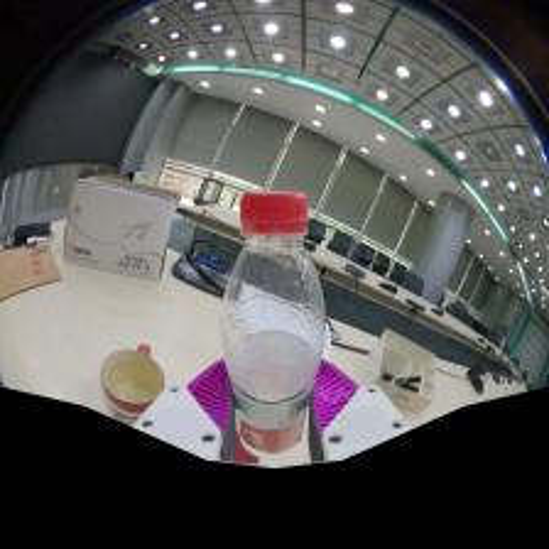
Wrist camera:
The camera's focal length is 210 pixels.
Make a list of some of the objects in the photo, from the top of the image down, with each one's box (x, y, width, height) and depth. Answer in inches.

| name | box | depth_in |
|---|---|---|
| white cardboard box | [64, 176, 115, 103] | 15.8 |
| black office chair | [306, 218, 20, 27] | 184.6 |
| black office chair | [328, 230, 25, 27] | 180.7 |
| black office chair | [353, 243, 22, 24] | 196.8 |
| black conference phone | [172, 243, 58, 54] | 24.2 |
| black office chair | [373, 252, 17, 25] | 205.8 |
| black office chair | [390, 265, 17, 19] | 208.0 |
| black office chair | [399, 272, 25, 25] | 121.2 |
| white open box | [370, 331, 66, 81] | 18.8 |
| red mug | [100, 346, 64, 78] | 8.1 |

